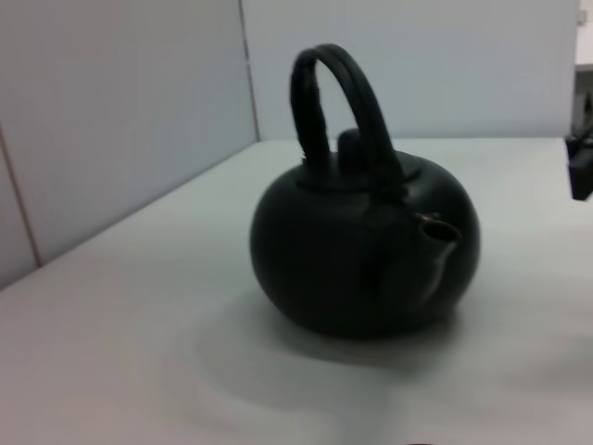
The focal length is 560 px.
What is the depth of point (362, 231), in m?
0.275
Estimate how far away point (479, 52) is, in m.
0.657
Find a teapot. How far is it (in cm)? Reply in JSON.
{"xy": [363, 260], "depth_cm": 27.5}
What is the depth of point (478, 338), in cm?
30.7
